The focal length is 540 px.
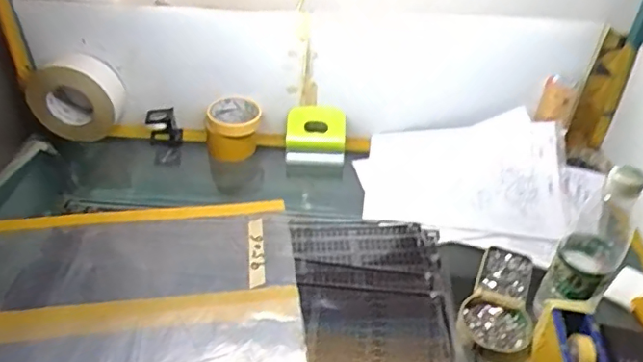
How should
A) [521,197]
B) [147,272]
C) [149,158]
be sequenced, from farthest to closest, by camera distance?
[149,158], [521,197], [147,272]

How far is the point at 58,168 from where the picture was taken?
3.616ft

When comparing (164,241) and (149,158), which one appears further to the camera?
(149,158)

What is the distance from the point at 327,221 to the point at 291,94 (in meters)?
0.251

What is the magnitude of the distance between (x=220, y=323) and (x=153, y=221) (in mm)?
235

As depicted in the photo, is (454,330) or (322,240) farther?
(322,240)

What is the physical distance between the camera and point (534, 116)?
886mm

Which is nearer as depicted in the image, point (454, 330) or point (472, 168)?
point (454, 330)

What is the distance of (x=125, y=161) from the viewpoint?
1077mm

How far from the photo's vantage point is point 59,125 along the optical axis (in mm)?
1025

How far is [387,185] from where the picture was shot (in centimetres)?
88.2

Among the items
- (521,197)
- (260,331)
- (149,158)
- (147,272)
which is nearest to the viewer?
(260,331)

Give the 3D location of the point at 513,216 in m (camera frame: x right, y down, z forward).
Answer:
(0.293, 0.054, 0.820)

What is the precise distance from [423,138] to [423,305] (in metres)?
0.353

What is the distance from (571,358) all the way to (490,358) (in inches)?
3.84

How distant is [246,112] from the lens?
983 mm

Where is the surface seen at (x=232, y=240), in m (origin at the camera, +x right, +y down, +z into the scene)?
(-0.129, 0.086, 0.781)

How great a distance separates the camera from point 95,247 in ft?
2.559

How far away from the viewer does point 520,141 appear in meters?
0.880

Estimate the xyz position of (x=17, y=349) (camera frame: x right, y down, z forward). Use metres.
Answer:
(-0.361, 0.201, 0.639)

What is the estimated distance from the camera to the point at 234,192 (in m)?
1.059

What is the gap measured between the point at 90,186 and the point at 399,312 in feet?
2.548

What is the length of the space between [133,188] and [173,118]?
244 millimetres
